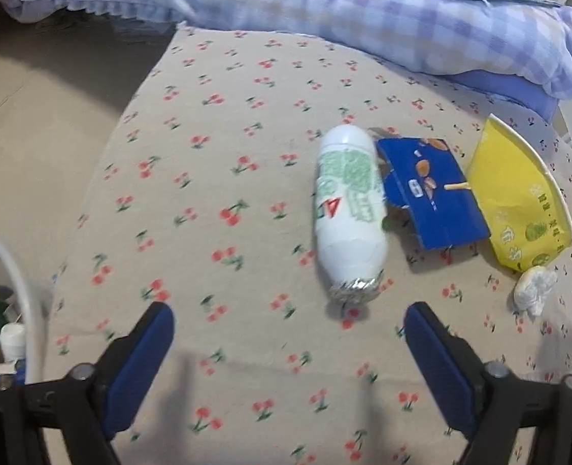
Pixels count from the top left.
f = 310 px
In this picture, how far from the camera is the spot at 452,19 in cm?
I'd estimate 21.9 centimetres.
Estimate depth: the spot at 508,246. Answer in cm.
Roughly 18.9 centimetres from the viewpoint.
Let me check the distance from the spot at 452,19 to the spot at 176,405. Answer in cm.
About 37.6 centimetres apart.
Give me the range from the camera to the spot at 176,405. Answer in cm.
Maybe 13.6 centimetres.
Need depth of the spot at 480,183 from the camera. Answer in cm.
About 20.3 centimetres.
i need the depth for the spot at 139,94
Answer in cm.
Its depth is about 23.2 centimetres.
